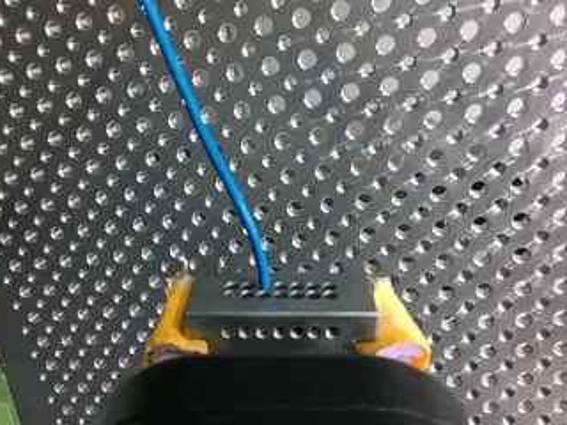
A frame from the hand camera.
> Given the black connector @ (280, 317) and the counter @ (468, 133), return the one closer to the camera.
The black connector
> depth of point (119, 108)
12.2 inches
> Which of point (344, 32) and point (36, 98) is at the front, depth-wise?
Point (344, 32)
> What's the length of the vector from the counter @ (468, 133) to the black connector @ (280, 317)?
8.1 inches
